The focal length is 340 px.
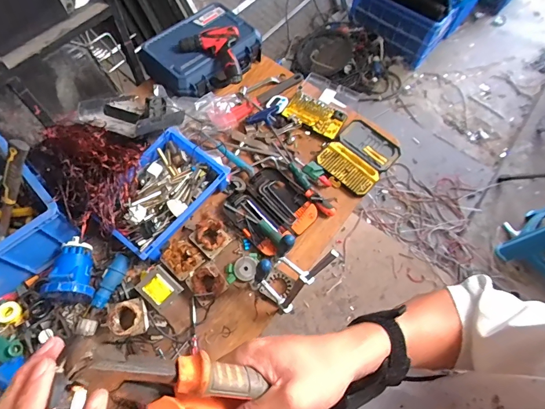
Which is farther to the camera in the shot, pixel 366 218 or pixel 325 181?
pixel 366 218

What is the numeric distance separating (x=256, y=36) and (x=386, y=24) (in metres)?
1.63

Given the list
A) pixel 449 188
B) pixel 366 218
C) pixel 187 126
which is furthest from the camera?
pixel 449 188

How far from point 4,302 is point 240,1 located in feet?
6.37

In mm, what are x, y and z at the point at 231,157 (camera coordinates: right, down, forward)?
(-120, -139, 1002)

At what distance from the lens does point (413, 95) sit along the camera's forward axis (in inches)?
99.67

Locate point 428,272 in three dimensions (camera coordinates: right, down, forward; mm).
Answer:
(811, 354, 1767)

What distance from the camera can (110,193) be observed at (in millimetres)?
837

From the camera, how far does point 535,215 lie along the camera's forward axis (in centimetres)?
209.8

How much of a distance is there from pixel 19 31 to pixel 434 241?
1972 mm

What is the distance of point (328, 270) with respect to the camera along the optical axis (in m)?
1.68

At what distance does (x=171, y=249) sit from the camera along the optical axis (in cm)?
84.8

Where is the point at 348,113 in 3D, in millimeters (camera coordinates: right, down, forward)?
(268, -319, 1189)

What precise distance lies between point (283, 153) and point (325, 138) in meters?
0.16

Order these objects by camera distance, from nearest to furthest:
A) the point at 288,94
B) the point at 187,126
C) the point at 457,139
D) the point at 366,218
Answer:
the point at 187,126, the point at 288,94, the point at 366,218, the point at 457,139

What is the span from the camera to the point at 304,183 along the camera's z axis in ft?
3.27

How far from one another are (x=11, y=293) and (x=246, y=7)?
1.91 meters

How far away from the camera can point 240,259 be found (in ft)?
2.89

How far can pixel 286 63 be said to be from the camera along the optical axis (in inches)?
90.12

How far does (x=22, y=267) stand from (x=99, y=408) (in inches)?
31.51

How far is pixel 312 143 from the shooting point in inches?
43.37

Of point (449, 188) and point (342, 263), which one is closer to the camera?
point (342, 263)
